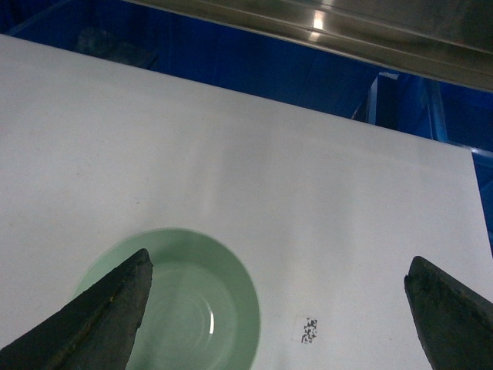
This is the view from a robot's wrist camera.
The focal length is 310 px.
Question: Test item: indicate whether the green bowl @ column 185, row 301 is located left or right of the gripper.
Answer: Looks like left.

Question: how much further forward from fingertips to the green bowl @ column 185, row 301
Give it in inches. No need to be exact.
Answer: 3 in forward.

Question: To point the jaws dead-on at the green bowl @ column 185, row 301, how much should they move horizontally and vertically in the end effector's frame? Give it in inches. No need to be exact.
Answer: Shift 2 in left and 5 in down.

